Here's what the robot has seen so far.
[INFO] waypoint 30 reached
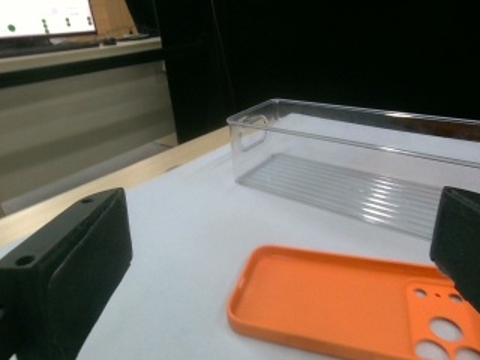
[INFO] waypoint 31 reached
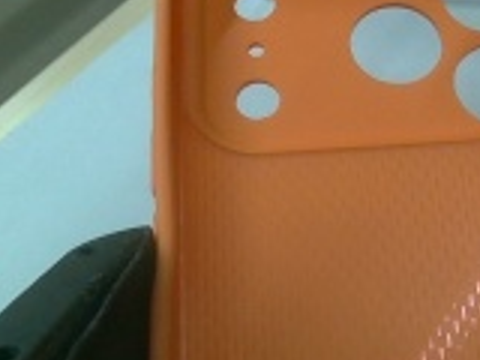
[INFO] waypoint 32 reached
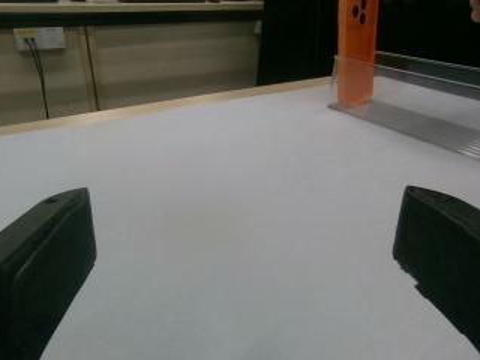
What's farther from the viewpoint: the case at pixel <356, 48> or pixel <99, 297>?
the case at pixel <356, 48>
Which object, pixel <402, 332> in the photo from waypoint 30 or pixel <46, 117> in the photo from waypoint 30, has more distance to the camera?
pixel <46, 117> in the photo from waypoint 30
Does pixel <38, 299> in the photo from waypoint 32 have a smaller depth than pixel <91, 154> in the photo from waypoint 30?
yes
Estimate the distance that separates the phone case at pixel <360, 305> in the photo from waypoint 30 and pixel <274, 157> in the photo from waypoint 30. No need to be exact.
16 cm
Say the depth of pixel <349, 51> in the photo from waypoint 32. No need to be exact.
47 cm
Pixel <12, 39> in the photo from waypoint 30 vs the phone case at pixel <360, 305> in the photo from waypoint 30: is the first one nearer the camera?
no
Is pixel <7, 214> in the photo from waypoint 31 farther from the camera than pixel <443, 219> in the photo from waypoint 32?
yes
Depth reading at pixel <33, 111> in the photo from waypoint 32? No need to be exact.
126 cm
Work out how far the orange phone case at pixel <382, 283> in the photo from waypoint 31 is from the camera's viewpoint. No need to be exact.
9 cm
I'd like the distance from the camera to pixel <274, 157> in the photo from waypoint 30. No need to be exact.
32 cm
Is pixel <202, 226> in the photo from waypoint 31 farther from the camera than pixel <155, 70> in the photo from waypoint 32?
no
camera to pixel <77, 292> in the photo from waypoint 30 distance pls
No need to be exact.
7 cm
